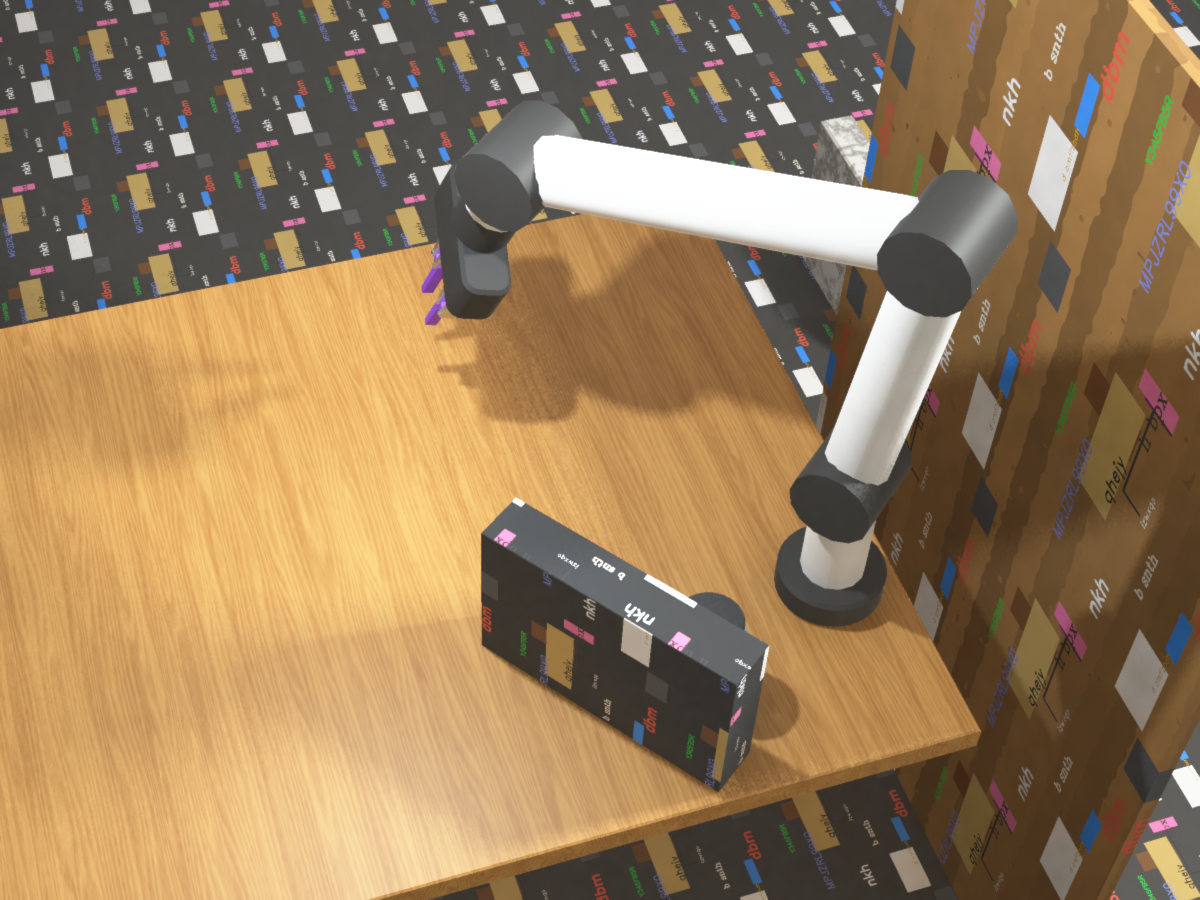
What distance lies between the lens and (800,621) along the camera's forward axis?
1.958 meters

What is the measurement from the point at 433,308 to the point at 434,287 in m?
0.039

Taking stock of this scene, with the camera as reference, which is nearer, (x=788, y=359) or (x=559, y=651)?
(x=559, y=651)

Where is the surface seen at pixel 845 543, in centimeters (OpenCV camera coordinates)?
(23.8, 9.1, 188.7)

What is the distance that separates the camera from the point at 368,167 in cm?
365.4

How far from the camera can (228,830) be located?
177.6 cm

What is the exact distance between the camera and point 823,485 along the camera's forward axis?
1818 millimetres

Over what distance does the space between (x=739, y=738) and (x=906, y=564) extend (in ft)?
2.896

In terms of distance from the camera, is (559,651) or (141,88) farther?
(141,88)

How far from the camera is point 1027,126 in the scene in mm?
2037

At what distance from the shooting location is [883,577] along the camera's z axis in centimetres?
195.7

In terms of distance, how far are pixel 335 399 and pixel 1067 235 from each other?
0.800 metres

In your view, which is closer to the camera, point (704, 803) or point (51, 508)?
point (704, 803)

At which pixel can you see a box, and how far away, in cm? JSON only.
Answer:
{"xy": [620, 643], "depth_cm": 176.1}

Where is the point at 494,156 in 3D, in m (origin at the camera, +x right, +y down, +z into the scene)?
(-0.094, -0.263, 1.740)

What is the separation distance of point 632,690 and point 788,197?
0.483 m

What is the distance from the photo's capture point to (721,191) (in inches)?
65.57

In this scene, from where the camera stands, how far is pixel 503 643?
6.211 feet
